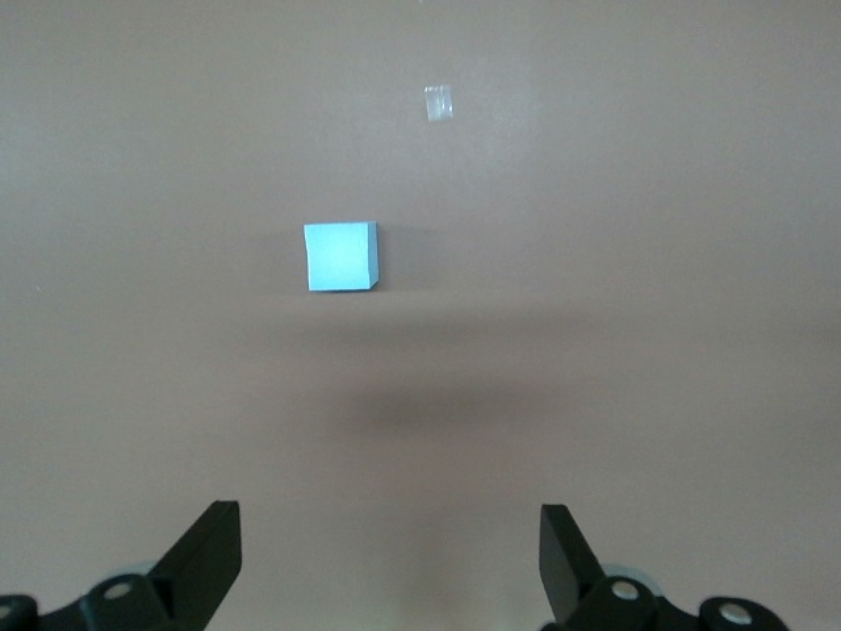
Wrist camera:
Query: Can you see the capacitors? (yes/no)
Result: no
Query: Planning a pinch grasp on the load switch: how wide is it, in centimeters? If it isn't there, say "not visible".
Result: not visible
